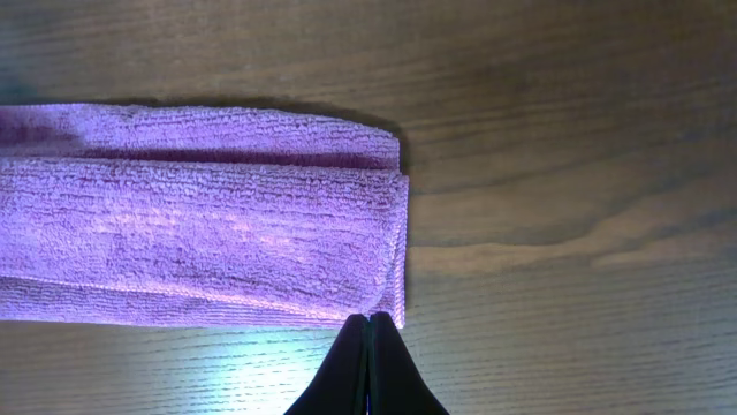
**Question:** Say the depth of the spot at pixel (x=272, y=295). No need to be exact.
**Answer:** 7 in

**Question:** Compute the depth of the spot at pixel (x=103, y=263) in camera coordinates. No need to be exact.
**Answer:** 8 in

**Question:** Let me check the distance from the spot at pixel (x=466, y=332) to the spot at pixel (x=46, y=141). No need to be exact.
**Answer:** 10 in

**Question:** Find the real distance, not the image one, between the spot at pixel (x=568, y=104) and the spot at pixel (x=103, y=263). No need to be exact.
**Answer:** 10 in

**Question:** Range to the spot at pixel (x=568, y=104)? No need to be exact.
**Answer:** 8 in

**Question:** What's the depth to the spot at pixel (x=466, y=332)? No need to be exact.
**Answer:** 8 in

